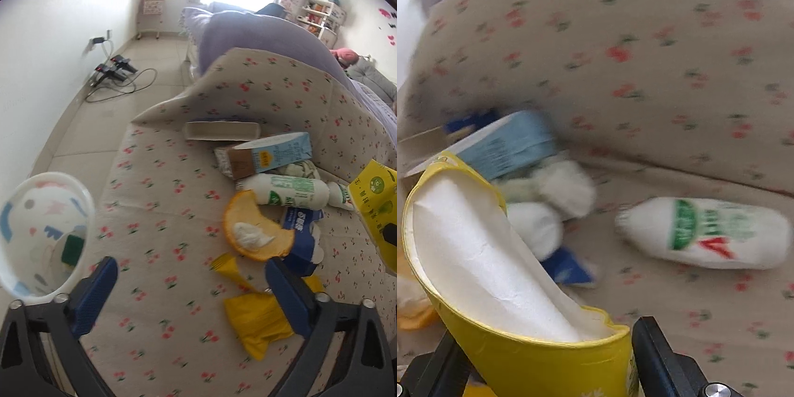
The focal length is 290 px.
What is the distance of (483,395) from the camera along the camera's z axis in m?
0.18

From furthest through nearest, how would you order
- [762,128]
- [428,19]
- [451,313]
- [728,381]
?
[428,19], [762,128], [728,381], [451,313]

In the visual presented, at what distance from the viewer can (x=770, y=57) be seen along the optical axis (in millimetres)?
174

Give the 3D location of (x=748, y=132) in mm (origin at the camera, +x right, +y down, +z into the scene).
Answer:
(105, -46, 206)

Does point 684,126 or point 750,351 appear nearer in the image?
point 750,351

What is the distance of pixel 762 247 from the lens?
19.1cm

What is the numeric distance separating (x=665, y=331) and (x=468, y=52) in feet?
0.81

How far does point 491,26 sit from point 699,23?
145 mm

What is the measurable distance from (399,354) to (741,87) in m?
0.31

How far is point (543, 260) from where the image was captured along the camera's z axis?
20.8cm

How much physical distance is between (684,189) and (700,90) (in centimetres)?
7.6

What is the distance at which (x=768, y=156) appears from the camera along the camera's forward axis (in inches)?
8.33

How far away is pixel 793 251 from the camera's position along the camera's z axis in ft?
0.67

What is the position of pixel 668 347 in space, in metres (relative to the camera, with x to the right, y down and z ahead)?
(0.023, 0.044, 0.091)

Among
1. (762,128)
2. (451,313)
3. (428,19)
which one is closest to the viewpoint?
(451,313)

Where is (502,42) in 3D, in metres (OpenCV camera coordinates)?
(-0.064, -0.116, 0.218)

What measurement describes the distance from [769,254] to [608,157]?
0.470ft

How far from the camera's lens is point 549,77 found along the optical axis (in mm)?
224

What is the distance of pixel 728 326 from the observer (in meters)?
0.19

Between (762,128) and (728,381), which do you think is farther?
(762,128)

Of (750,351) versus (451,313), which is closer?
(451,313)

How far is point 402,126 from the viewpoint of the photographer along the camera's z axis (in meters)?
0.33

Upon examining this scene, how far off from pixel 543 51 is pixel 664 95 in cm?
8.7
